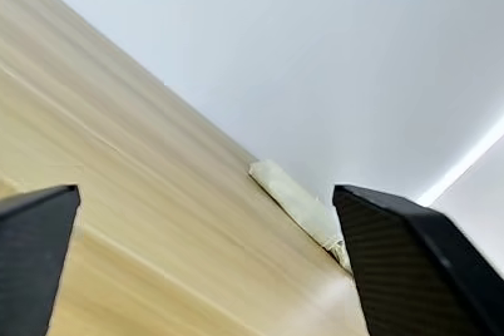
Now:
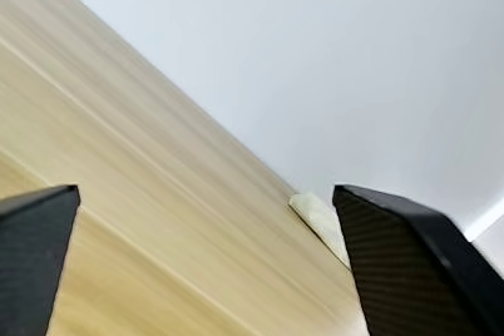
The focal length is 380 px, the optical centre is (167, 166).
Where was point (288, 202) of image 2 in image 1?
[248, 171]
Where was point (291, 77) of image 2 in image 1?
[246, 44]
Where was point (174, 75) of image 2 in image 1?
[127, 45]
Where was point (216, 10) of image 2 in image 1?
out of view
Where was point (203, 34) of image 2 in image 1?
[154, 0]
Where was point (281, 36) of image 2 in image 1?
[234, 2]
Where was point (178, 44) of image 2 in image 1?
[129, 11]
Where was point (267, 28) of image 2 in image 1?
out of view
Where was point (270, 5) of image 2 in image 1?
out of view
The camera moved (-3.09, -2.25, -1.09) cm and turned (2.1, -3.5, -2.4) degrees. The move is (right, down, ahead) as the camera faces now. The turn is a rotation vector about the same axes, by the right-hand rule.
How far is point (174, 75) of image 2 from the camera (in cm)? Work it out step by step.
Match in image 1: (127, 45)
Lens distortion: small
Without the rotation = (127, 45) rotated by (-2.1, 3.5, 2.4) degrees = (155, 60)
Disparity in x = 155 - 174 = -19 px
Pixels from centre = 155 - 167 = -12 px
Depth = (focal length · move right - pixels from centre · move ahead) / disparity = (380 · (-3.09) - (-12) · (-1.09)) / (-19) = (-1174.2 - 13.08) / (-19) = -1187.28 / (-19) = 62.5 cm
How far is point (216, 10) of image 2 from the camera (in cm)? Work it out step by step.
Match in image 1: out of view, so can't triangulate
Depth ≈ 58.6 cm
